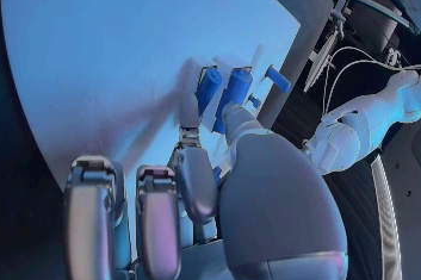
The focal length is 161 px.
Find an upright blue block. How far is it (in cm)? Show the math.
Location: (235, 89)
Endpoints: (222, 94), (243, 103)
Apparent size = sqrt((243 - 222)^2 + (103 - 94)^2) = 23 px
Actual size: about 2.2 cm
Distance = focal length * actual size / apparent size = 161 * 2.2 / 23 = 15.4 cm
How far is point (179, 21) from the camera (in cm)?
9.0
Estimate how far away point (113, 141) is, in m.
0.102
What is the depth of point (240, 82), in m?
0.143
